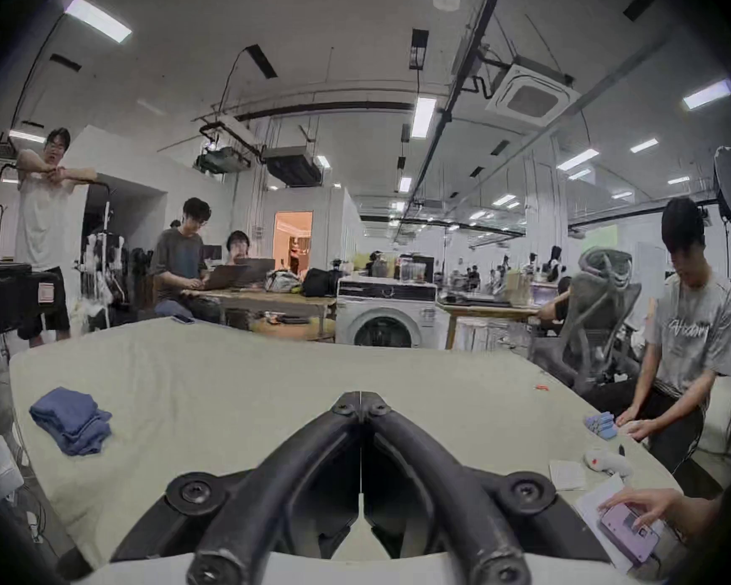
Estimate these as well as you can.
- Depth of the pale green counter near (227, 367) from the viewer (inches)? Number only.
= 27.2
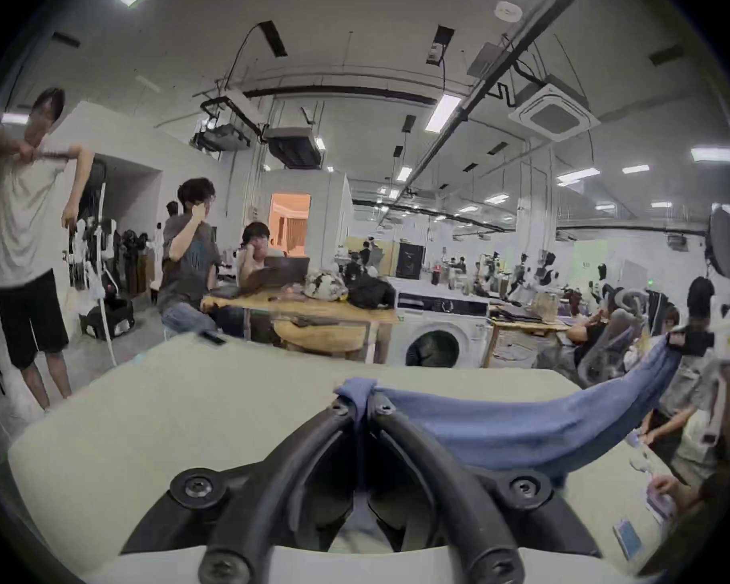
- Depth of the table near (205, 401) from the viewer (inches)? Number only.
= 19.8
